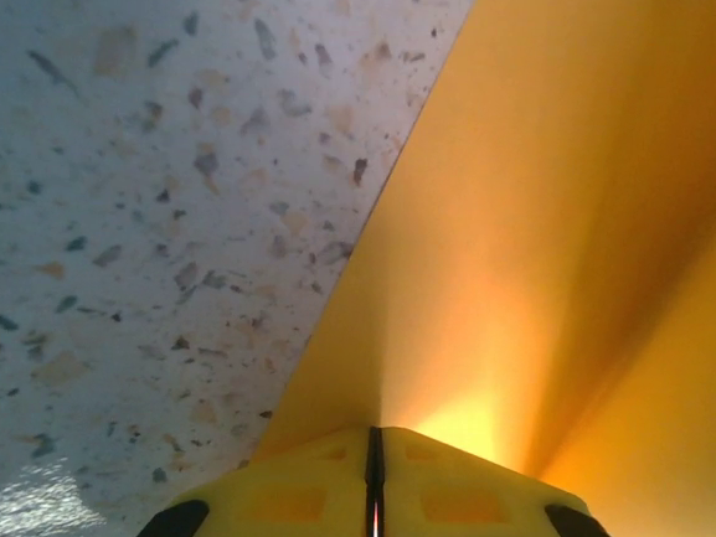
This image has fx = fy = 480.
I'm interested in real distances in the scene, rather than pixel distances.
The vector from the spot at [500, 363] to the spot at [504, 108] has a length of 5.3 centimeters.
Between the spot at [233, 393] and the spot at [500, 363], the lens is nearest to the spot at [233, 393].
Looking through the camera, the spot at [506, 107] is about 7.2 centimeters away.
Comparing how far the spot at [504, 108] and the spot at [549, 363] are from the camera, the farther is the spot at [549, 363].
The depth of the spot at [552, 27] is 7.0 centimeters.
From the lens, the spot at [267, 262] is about 6.5 centimeters away.
